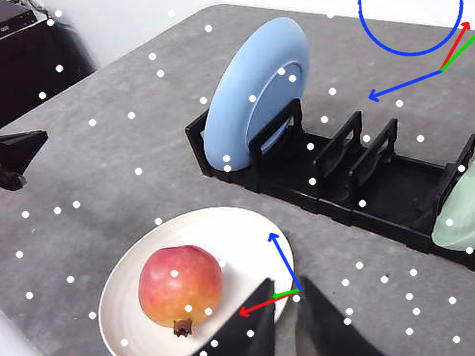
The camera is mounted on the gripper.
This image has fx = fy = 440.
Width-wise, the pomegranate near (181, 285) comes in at 3.1 inches.
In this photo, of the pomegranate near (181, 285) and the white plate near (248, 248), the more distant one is the white plate.
